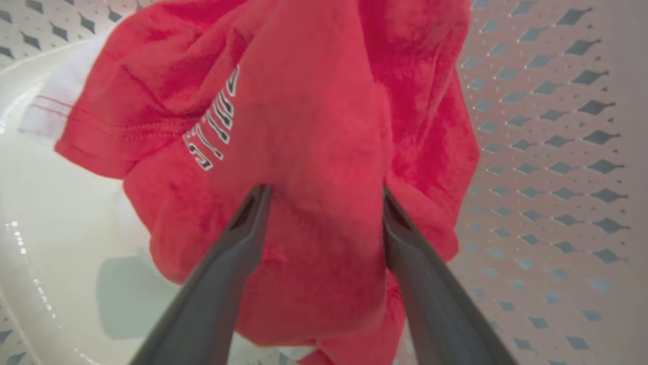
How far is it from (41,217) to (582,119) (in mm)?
253

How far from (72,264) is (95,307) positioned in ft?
0.087

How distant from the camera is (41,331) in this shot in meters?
0.134

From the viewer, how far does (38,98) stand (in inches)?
5.12

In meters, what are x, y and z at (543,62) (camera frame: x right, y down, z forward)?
(0.089, -0.049, 0.102)

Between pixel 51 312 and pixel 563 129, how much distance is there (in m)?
0.260

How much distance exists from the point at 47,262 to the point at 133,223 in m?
0.045

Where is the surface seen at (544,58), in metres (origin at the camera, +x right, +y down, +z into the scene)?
(0.088, -0.050, 0.101)

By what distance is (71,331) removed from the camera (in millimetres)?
140

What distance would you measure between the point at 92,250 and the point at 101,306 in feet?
0.102

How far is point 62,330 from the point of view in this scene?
0.139m

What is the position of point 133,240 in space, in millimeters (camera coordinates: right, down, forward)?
(-105, 32, 149)

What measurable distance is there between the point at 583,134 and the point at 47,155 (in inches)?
9.79

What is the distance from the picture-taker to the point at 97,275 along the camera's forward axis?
5.70 inches

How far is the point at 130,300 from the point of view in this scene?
14.9 centimetres

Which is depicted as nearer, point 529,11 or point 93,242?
point 529,11

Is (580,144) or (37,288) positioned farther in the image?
(37,288)

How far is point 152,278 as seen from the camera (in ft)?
0.498

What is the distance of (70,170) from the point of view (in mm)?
140

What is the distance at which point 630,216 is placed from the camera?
9.2 centimetres

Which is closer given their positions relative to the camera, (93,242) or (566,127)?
(566,127)
